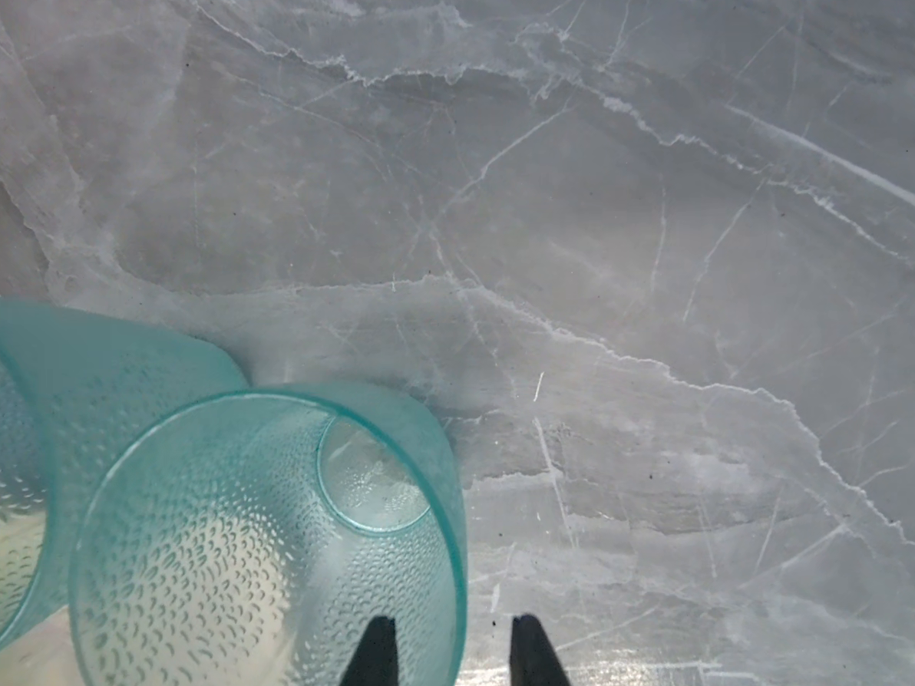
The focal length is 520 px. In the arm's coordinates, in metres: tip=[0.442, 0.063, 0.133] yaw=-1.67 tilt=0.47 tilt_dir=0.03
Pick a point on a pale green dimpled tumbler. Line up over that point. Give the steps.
Pale green dimpled tumbler: at (323, 473)
Spot straight below the gripper: (476, 477)
Error right in the picture ≈ -0.063 m
Error up in the picture ≈ 0.002 m
Picture right, in the arm's axes = (cos(yaw), sin(yaw)) = (cos(-1.67), sin(-1.67)) = (-0.099, -0.995)
Picture up, in the arm's axes = (-sin(yaw), cos(yaw)) = (0.995, -0.099)
Move = error right × picture right + error up × picture up = -0.063 × (-0.099, -0.995) + 0.002 × (0.995, -0.099) = (0.008, 0.062) m
Target = tip + move = (0.442, 0.063) + (0.008, 0.062) = (0.450, 0.125) m
Distance to move = √(0.008² + 0.062²) = 0.063 m
Lined up already (within 0.02 m)? 0.063 ≥ 0.02, so no
